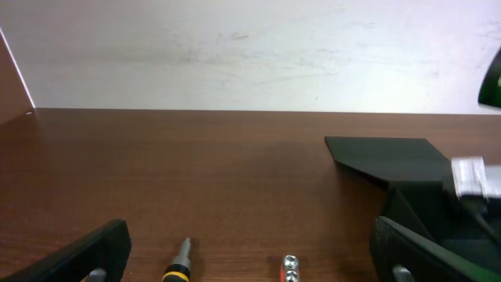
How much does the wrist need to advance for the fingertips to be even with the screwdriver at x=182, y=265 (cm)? approximately 9.6cm
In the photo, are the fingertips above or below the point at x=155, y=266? above
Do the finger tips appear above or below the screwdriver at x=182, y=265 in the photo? above
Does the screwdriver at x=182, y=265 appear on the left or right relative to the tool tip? left
